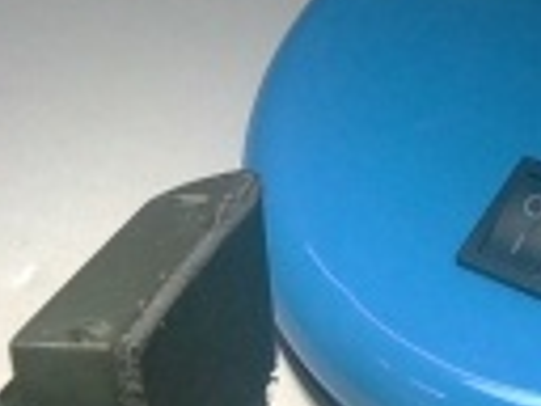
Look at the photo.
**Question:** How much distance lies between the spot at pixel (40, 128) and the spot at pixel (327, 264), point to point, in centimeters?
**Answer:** 10.0 cm

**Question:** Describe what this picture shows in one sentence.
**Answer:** A dark, worn gripper finger reaches up beside a glossy, rounded blue object with a black rocker switch, against a pale background.

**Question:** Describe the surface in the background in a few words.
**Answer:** A plain, pale whitish surface

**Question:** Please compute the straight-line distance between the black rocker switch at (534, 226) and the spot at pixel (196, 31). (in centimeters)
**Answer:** 11.5 cm

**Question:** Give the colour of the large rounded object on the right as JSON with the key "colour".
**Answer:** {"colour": "blue"}

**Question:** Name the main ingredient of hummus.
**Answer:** Chickpeas

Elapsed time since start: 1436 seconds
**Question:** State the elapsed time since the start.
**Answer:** 1436 seconds

